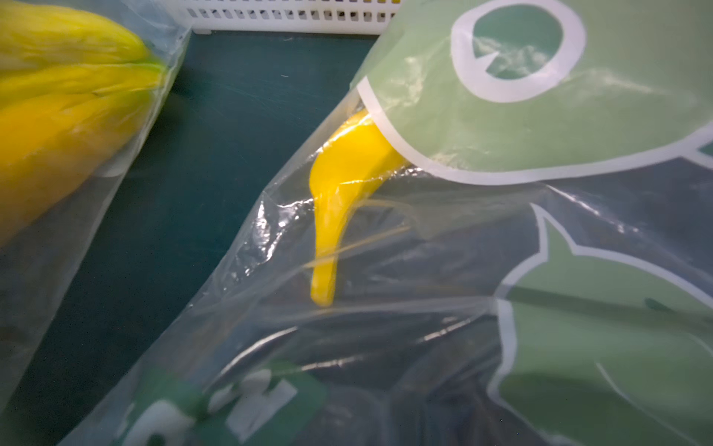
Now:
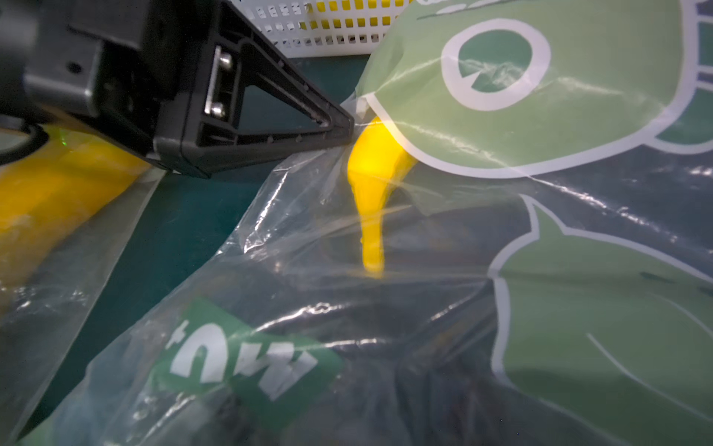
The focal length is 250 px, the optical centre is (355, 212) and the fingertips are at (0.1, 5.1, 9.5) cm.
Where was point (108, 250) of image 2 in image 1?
[58, 268]
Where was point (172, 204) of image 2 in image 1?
[139, 208]
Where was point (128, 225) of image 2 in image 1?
[83, 236]
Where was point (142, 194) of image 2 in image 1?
[100, 195]
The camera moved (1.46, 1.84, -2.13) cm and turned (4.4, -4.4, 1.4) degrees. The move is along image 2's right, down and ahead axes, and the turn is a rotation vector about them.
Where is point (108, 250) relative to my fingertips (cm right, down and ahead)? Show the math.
Same point in image 1: (58, 268)
Lens distortion: small
With the camera's turn undone = (58, 268) rotated by (-4.4, 4.4, -1.4) degrees = (97, 290)
Shift in y = 290 - 250 = 40 px
Pixels from centre = 290 - 212 = 78 px
Depth = (focal length * move down - pixels from centre * move ahead) / shift = (250 * 1.84 - 78 * (-2.13)) / 40 = (460 - (-166.14)) / 40 = 626.14 / 40 = 15.7 cm
Right of the camera ≈ -15.6 cm
Down from the camera ≈ 2.2 cm
From the fingertips = (right, down, depth) - fingertips = (-15.6, 2.2, 15.7) - (0.1, 5.1, 9.5) = (-15.7, -2.9, 6.2) cm
Would the fingertips close on that exact spot? no
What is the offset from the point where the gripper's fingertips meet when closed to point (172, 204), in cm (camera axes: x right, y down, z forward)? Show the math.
Same point in image 1: (139, 208)
Lens distortion: small
With the camera's turn undone = (139, 208) rotated by (-4.4, 4.4, -1.4) degrees = (170, 232)
Shift in y = 232 - 204 = 28 px
Pixels from centre = 232 - 212 = 20 px
Depth = (focal length * move down - pixels from centre * move ahead) / shift = (250 * 1.84 - 20 * (-2.13)) / 28 = (460 - (-42.6)) / 28 = 502.6 / 28 = 17.9 cm
Right of the camera = (x - centre x) * depth / focal length = (172 - 355) * 17.9 / 250 = -13.1 cm
Down from the camera = (y - centre y) * depth / focal length = (204 - 212) * 17.9 / 250 = -0.6 cm
From the fingertips = (right, down, depth) - fingertips = (-13.1, -0.6, 17.9) - (0.1, 5.1, 9.5) = (-13.2, -5.7, 8.4) cm
Would the fingertips close on that exact spot? no
